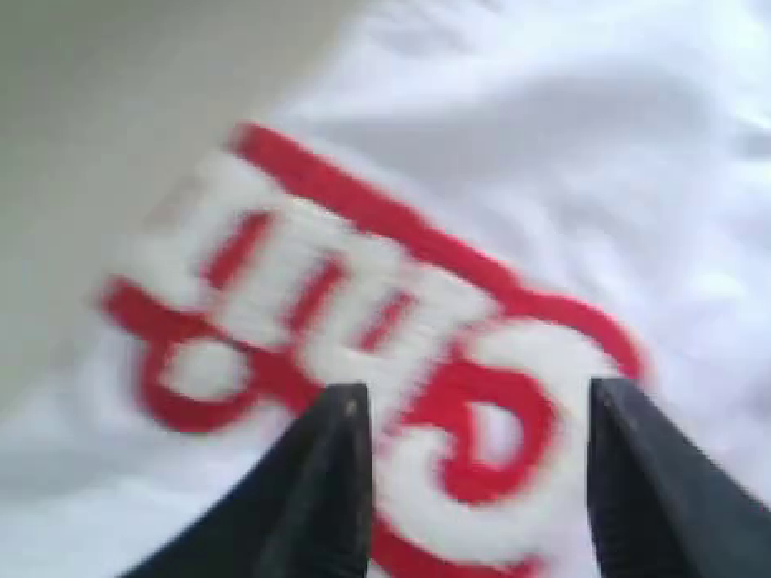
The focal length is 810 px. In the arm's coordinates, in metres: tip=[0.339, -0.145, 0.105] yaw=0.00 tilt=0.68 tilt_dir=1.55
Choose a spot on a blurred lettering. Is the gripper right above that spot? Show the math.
Blurred lettering: pixel (387, 358)
Going straight down, the gripper lands at: (468, 467)
Error right in the picture ≈ -0.025 m
Error up in the picture ≈ 0.031 m
Picture right, in the arm's axes = (cos(yaw), sin(yaw)) = (cos(0.00), sin(0.00)) = (1.000, 0.000)
Picture up, in the arm's axes = (-sin(yaw), cos(yaw)) = (0.000, 1.000)
Move = error right × picture right + error up × picture up = -0.025 × (1.000, 0.000) + 0.031 × (0.000, 1.000) = (-0.025, 0.031) m
Goal = tip + move = (0.339, -0.145) + (-0.025, 0.031) = (0.314, -0.114) m
Length of the move = √((-0.025)² + 0.031²) = 0.040 m
Lined up (within 0.02 m)? 0.040 ≥ 0.02, so no
